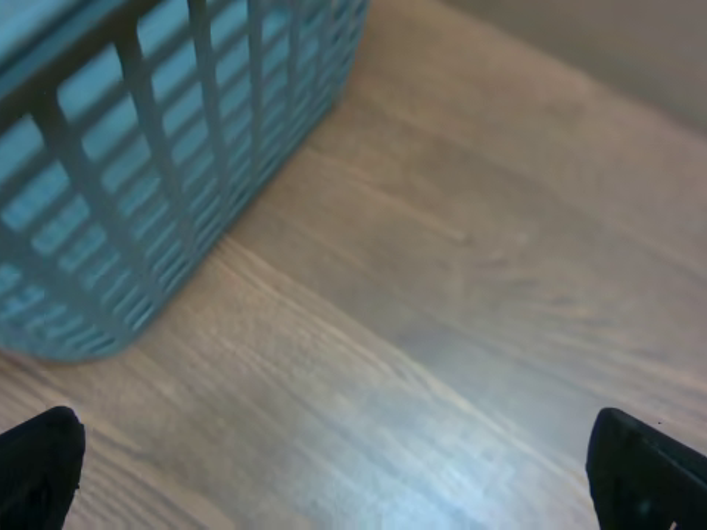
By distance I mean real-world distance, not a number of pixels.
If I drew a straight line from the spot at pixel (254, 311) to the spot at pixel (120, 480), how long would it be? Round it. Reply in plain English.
Straight line: 15 centimeters.

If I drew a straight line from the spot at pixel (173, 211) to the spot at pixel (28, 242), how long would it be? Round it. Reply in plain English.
Straight line: 9 centimeters.

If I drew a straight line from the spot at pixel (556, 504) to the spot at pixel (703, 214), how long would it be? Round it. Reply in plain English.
Straight line: 31 centimeters.

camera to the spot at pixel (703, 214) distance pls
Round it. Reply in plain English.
The spot at pixel (703, 214) sits about 46 centimeters away.

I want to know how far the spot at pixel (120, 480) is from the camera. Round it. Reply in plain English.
I'd say 31 centimeters.

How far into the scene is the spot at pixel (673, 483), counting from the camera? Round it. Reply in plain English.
Maybe 7 centimeters.

